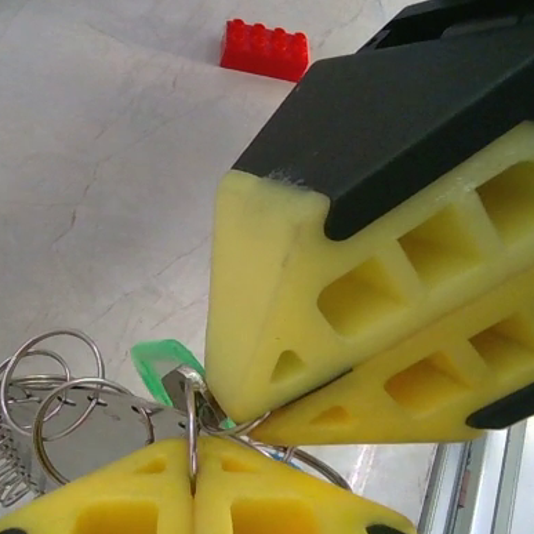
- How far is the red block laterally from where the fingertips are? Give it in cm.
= right 4.8
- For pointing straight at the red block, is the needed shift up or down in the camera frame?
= up
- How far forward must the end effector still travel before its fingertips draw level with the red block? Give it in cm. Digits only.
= 35.7
